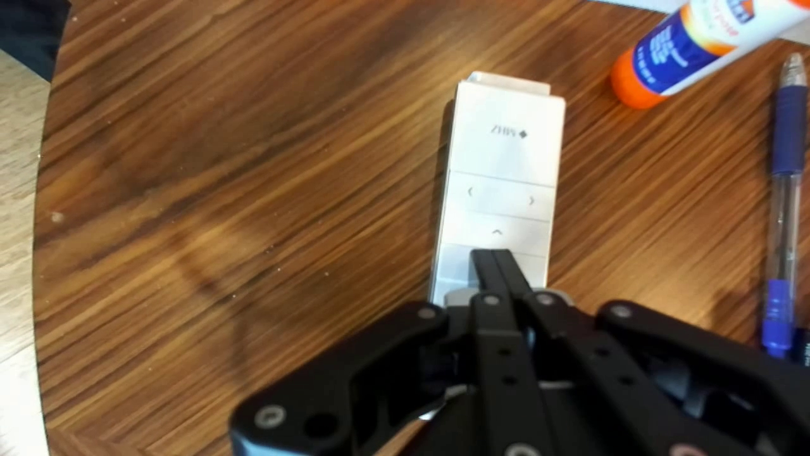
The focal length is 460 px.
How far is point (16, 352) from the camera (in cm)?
101.0
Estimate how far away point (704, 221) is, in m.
0.20
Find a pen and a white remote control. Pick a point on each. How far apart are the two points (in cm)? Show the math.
Pen: pixel (785, 208), depth ≈ 20.5 cm
White remote control: pixel (506, 152), depth ≈ 18.2 cm
Offset across the image ≈ 12.9 cm
Depth offset = 20.5 - 18.2 = 2.3 cm
Distance = sqrt(offset across the image^2 + depth offset^2) = sqrt(12.9^2 + 2.3^2) = 13.1 cm
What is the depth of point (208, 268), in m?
0.18
